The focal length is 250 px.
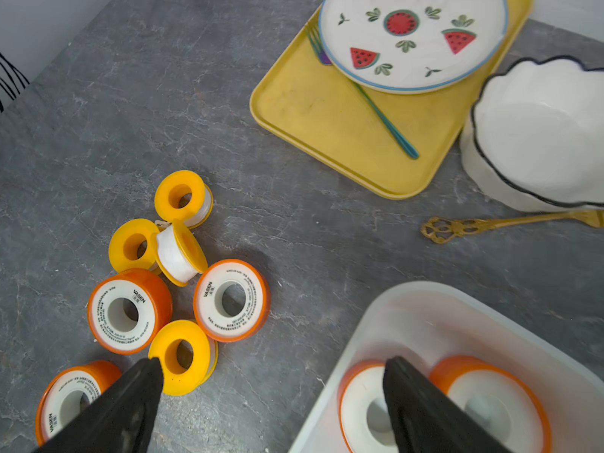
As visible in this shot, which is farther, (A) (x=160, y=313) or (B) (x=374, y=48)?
(B) (x=374, y=48)

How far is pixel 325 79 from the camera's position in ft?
1.05

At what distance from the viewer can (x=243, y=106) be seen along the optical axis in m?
0.32

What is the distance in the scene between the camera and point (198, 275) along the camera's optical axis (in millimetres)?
261

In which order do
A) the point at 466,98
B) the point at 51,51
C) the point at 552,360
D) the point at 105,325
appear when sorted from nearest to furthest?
1. the point at 552,360
2. the point at 105,325
3. the point at 466,98
4. the point at 51,51

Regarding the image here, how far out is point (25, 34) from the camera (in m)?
0.36

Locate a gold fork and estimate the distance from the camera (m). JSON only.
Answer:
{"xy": [505, 224], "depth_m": 0.263}

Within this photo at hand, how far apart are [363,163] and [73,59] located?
46.8 cm

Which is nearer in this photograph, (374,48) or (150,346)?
(150,346)

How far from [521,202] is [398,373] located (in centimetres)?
23.3

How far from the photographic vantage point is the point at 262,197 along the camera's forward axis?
0.28 meters

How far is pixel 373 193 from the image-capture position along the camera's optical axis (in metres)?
0.28

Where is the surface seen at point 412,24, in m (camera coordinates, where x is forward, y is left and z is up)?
(0.327, -0.132, 0.230)

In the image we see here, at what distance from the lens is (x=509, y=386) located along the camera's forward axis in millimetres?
203

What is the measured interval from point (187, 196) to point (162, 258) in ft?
0.31

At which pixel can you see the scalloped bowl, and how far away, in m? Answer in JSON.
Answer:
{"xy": [552, 136], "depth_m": 0.279}

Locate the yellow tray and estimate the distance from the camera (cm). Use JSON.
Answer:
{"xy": [329, 117], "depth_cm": 30.5}

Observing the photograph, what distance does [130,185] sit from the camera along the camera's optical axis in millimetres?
293

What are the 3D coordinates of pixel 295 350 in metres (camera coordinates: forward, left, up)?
(0.240, 0.007, -0.109)

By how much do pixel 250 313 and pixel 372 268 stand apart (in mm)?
124
